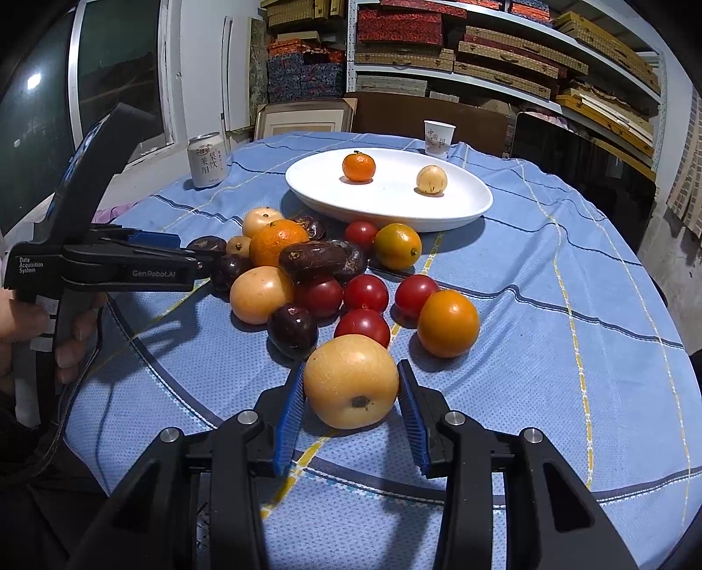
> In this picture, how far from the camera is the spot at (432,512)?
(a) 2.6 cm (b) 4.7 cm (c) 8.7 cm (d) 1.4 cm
(c) 8.7 cm
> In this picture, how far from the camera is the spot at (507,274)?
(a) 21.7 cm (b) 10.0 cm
(a) 21.7 cm
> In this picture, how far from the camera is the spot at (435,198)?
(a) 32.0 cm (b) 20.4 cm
(a) 32.0 cm
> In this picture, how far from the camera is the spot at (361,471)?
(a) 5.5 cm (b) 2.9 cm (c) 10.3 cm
(c) 10.3 cm
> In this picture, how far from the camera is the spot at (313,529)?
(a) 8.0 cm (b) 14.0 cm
(a) 8.0 cm
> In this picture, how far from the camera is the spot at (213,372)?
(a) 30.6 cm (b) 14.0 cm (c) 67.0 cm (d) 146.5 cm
(b) 14.0 cm
